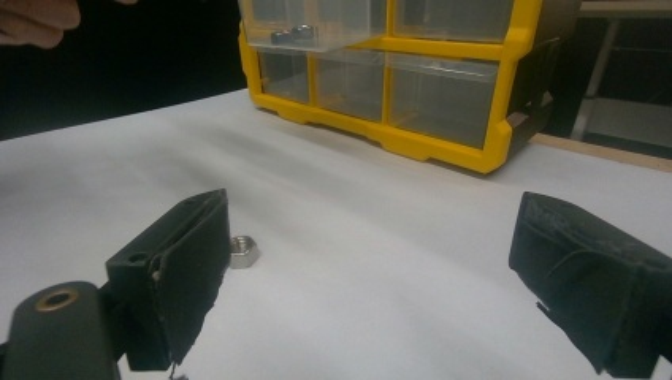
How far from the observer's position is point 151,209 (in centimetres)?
30.4

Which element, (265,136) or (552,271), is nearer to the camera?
(552,271)

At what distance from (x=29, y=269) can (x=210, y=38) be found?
0.534 meters

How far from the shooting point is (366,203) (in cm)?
30.0

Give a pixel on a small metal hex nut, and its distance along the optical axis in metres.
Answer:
(244, 252), 0.233 metres

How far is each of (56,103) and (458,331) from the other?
627mm

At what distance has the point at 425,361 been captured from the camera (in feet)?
0.558

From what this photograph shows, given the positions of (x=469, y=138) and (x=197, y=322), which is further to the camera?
(x=469, y=138)

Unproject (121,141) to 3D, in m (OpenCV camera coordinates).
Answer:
(-0.283, -0.063, 0.452)

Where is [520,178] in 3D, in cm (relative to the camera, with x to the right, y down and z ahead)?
(17.9, -1.1, 33.1)

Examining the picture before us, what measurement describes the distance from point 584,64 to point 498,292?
116.0cm

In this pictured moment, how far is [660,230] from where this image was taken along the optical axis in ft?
0.830

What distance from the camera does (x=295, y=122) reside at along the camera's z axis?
491 mm

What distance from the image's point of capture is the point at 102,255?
0.821ft

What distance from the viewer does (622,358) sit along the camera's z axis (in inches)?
2.43

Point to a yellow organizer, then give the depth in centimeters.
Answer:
(466,155), 32.7 centimeters

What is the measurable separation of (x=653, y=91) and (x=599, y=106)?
12.8 cm

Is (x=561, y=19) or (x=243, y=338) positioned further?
(x=561, y=19)

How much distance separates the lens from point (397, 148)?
38.3cm
